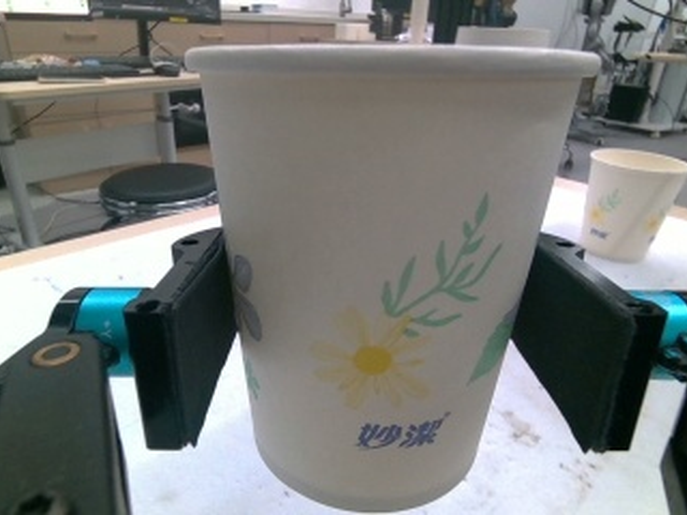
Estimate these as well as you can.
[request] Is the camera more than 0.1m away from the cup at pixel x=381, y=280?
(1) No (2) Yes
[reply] (1)
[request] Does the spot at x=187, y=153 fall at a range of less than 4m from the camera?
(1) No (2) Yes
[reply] (2)
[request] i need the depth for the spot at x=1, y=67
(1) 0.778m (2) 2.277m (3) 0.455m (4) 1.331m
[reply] (4)
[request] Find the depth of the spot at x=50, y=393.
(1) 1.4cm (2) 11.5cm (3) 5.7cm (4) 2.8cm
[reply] (3)
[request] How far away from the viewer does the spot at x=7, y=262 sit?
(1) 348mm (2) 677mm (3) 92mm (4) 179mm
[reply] (1)
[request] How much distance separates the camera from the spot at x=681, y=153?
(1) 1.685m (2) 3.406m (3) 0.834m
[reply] (2)
